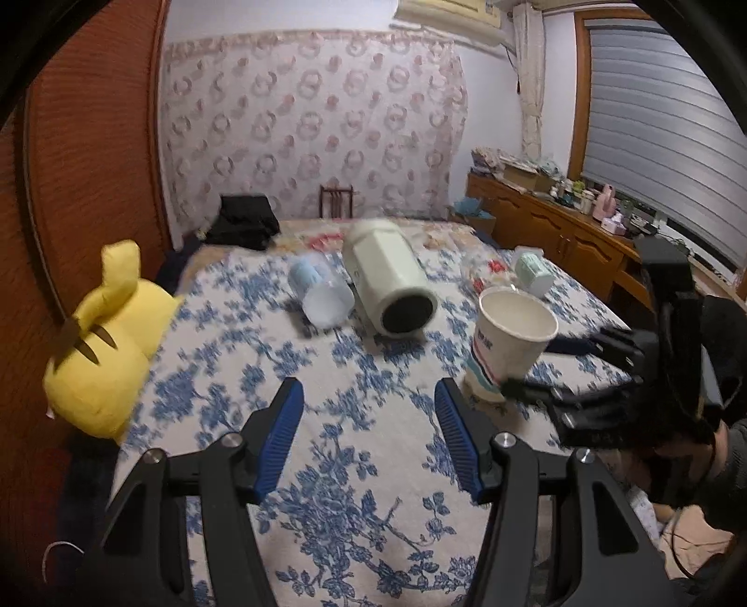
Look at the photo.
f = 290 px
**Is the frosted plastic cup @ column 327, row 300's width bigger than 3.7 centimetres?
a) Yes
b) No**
a)

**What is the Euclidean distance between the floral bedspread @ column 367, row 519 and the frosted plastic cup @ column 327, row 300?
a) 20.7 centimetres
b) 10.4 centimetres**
a)

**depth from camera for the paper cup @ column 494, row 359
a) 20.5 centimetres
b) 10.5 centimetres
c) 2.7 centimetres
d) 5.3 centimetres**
a)

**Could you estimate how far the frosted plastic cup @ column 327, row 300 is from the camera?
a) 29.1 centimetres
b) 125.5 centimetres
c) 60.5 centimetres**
a)

